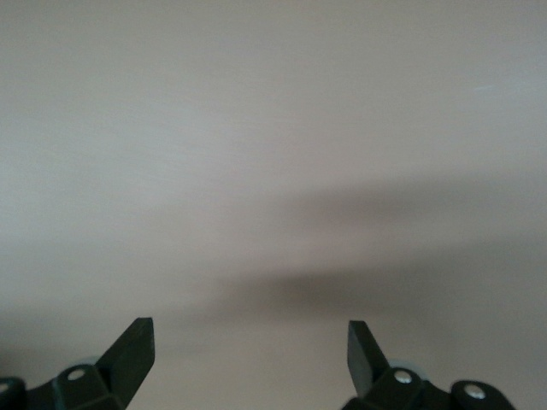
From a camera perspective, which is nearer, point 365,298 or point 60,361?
point 365,298

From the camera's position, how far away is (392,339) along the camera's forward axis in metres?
0.260

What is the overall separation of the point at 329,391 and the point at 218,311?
0.112 metres

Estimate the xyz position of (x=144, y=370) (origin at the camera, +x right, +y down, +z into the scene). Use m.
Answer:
(-0.056, 0.070, 0.139)

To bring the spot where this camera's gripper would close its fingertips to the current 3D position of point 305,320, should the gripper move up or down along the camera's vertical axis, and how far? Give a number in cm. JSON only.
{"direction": "down", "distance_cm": 3.1}

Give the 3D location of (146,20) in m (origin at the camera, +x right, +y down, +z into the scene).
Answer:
(-0.097, -0.140, 0.247)

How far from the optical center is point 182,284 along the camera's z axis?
26.7 cm

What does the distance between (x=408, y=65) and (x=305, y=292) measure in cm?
18.6

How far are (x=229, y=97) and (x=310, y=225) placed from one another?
11.5 cm

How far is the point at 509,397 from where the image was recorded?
0.259 metres

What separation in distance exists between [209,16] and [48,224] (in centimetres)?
21.0

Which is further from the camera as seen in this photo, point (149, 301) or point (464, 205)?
point (149, 301)

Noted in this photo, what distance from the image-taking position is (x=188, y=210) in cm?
26.0

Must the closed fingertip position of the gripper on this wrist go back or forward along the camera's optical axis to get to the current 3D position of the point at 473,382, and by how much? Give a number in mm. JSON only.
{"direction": "back", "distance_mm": 66}

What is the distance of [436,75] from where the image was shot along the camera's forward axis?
23.7 centimetres

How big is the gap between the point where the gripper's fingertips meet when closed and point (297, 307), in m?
0.104

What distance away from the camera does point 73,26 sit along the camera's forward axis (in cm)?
25.1

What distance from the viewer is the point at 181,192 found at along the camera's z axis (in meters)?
0.259

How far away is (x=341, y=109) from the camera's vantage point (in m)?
0.244

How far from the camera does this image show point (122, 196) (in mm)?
263

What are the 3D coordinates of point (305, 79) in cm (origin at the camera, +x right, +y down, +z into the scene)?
(2.2, -9.3, 24.3)

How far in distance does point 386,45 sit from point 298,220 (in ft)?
0.469

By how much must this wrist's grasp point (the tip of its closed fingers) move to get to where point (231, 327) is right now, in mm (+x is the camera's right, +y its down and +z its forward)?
(-25, 39, 104)

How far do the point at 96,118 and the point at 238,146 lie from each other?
0.115m
